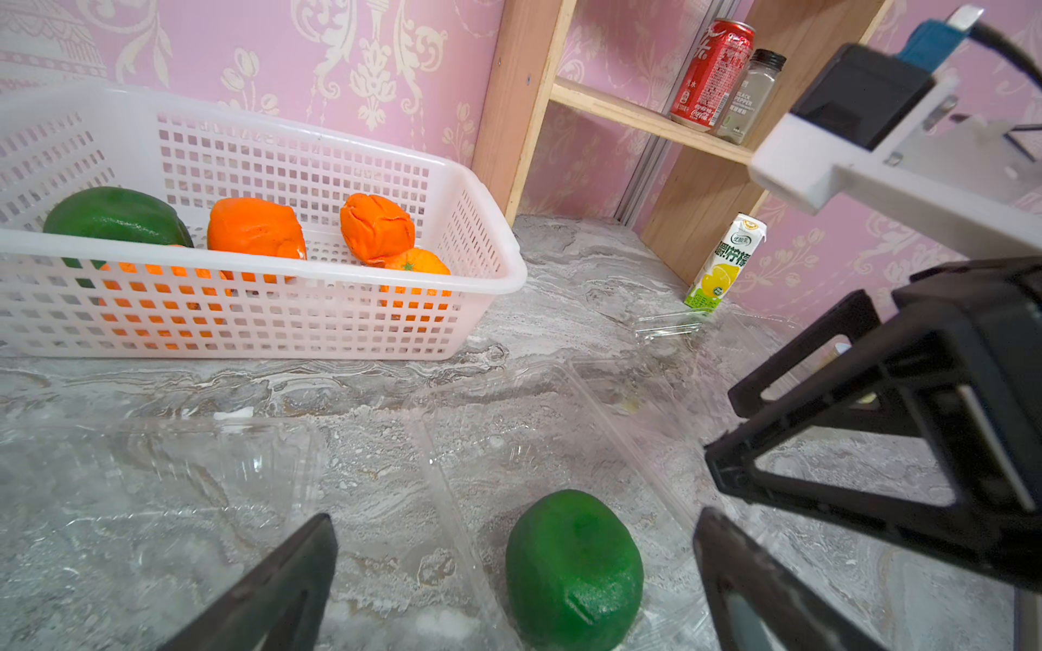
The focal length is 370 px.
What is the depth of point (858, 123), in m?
0.124
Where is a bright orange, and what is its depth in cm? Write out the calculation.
Position in the image: (377, 229)
Opposite edges: (344, 239), (404, 211)
Size in the image = √((404 - 344)² + (239 - 211)²) = 66 px
Real size ≈ 6.6 cm
Distance = focal length · real size / size in the image = 370 · 6.6 / 66 = 37.0 cm
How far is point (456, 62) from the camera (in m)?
0.505
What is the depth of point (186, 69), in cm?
37.0
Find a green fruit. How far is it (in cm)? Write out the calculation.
Position in the image: (573, 557)
Opposite edges: (505, 570), (642, 570)
Size in the image = 642 - 505 = 137 px
Real size ≈ 6.9 cm
Distance = focal length · real size / size in the image = 370 · 6.9 / 137 = 18.6 cm
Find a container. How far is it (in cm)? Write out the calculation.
Position in the image: (725, 48)
Opposite edges: (690, 63), (735, 84)
Size in the image = √((735 - 690)² + (84 - 63)²) = 50 px
Real size ≈ 6.4 cm
Distance = focal length · real size / size in the image = 370 · 6.4 / 50 = 47.4 cm
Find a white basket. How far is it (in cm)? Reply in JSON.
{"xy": [182, 150], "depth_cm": 34.4}
